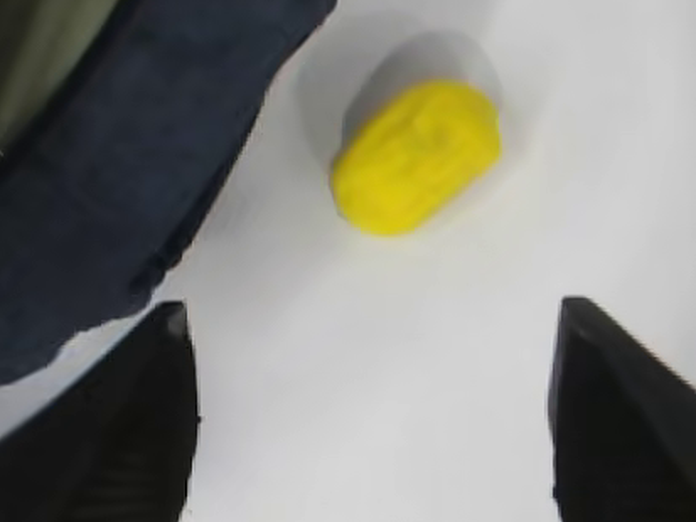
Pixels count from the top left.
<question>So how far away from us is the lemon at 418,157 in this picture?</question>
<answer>308 millimetres</answer>
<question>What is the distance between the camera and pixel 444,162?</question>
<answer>306 millimetres</answer>
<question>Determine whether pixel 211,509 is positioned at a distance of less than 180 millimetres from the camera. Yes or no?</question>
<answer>no</answer>
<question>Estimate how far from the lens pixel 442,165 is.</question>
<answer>306 millimetres</answer>
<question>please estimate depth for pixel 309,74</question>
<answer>360 millimetres</answer>
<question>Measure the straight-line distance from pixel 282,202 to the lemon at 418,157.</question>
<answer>75 millimetres</answer>
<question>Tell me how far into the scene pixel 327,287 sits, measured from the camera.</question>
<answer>354 millimetres</answer>
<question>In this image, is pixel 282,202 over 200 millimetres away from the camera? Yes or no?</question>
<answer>yes</answer>
